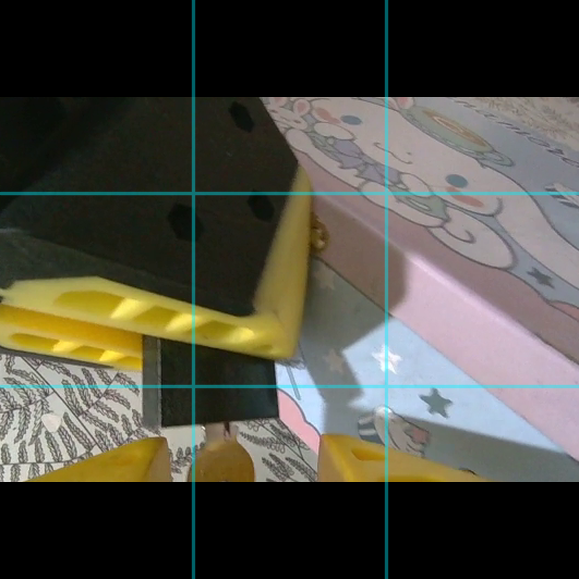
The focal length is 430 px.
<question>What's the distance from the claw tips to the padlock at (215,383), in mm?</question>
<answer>roughly 19 mm</answer>
